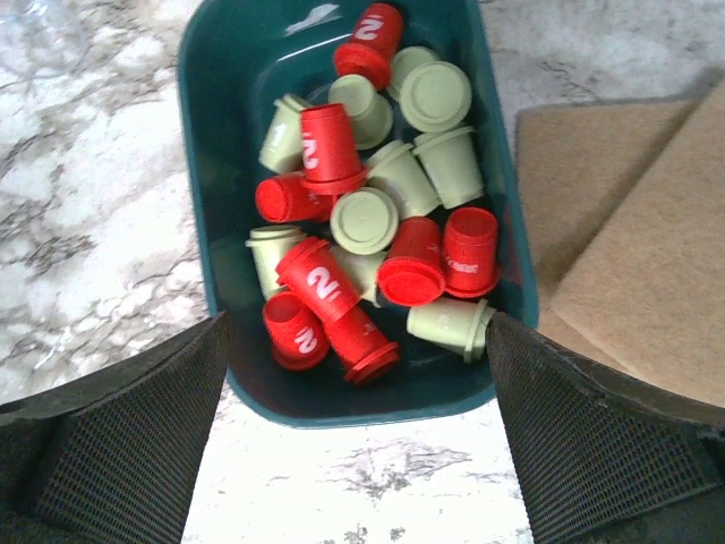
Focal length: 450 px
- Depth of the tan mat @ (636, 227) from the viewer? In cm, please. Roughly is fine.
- Somewhere near 22 cm.
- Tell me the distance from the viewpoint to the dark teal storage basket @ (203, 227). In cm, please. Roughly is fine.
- Around 24 cm.
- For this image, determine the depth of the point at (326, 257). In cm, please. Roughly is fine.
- That's 24 cm.
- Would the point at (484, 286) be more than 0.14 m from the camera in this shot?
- Yes.
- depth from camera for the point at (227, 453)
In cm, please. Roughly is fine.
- It's roughly 30 cm from the lens.
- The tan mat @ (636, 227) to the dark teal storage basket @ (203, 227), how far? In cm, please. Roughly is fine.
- About 22 cm, straight-line.
